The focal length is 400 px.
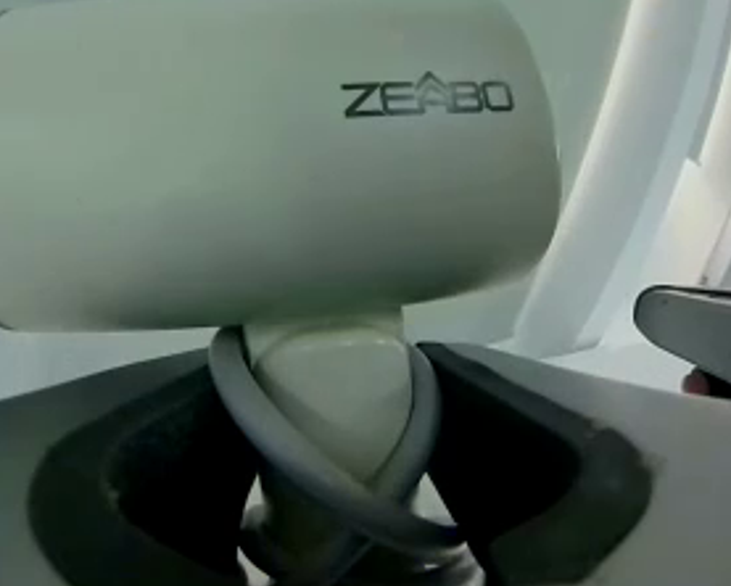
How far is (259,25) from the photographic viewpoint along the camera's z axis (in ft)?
0.18

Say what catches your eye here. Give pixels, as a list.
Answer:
- wound cord (323, 460)

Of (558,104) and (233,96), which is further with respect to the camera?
(558,104)

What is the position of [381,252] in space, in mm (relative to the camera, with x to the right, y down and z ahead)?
(3, -7, 73)

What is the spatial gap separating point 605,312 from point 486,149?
1.19 meters

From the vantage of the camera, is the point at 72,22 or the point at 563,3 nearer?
the point at 72,22

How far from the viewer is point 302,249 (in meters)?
0.07

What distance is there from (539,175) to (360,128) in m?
0.04

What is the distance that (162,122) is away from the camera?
54 millimetres

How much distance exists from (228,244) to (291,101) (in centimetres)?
2.6

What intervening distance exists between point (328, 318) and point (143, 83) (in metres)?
0.06

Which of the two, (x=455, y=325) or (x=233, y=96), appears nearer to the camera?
(x=233, y=96)

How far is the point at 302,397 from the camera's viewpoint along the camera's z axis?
8.4cm

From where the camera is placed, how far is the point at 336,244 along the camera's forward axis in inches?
2.73

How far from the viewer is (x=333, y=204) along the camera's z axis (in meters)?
0.07

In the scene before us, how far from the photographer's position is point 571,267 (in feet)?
3.33

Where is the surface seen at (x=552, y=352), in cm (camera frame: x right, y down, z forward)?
(51.1, 18.2, 110.4)

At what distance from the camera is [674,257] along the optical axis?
1647mm
